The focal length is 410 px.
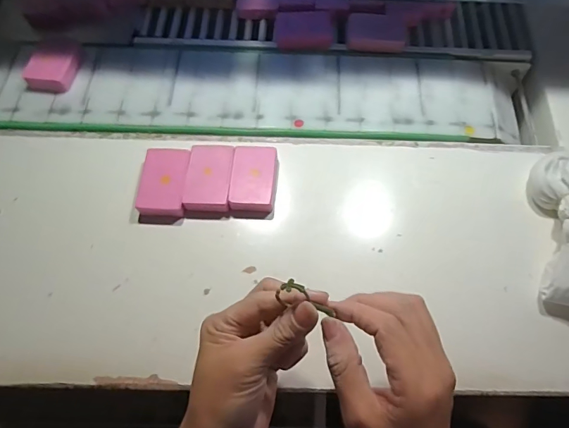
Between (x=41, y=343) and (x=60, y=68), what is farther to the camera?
(x=60, y=68)

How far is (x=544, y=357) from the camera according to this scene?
34.9 cm

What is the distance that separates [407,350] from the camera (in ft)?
0.771

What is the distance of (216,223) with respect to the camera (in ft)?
1.389

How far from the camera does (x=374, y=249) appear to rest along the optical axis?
403 mm

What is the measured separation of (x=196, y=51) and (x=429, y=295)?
0.392 metres

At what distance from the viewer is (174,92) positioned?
19.08 inches

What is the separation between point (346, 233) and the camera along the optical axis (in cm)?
41.9

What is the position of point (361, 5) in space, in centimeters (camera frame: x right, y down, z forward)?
(10.0, -26.6, 52.3)

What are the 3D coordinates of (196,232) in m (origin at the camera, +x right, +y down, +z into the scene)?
(-0.088, 0.019, 0.420)

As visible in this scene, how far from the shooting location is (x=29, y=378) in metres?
0.368

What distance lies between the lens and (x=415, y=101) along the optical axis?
46.6 cm

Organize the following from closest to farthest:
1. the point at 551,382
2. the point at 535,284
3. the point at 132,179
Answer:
the point at 551,382, the point at 535,284, the point at 132,179

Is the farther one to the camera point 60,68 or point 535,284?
point 60,68

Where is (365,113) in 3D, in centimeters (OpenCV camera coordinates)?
(9.3, -11.4, 46.2)

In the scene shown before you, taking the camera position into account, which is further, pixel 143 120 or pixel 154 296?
pixel 143 120

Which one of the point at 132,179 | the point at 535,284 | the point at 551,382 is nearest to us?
the point at 551,382

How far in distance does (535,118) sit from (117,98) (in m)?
0.504

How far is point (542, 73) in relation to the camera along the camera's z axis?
496mm

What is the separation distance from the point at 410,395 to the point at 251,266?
0.687 feet

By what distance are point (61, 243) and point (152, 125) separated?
154mm

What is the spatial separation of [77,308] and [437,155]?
1.292ft

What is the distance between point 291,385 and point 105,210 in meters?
0.254
